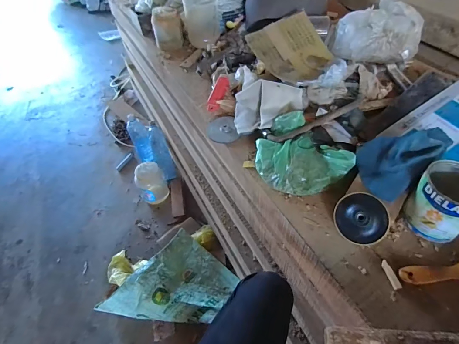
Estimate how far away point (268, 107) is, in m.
0.637
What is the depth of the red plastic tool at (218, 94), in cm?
76.8
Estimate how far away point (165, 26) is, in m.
0.961
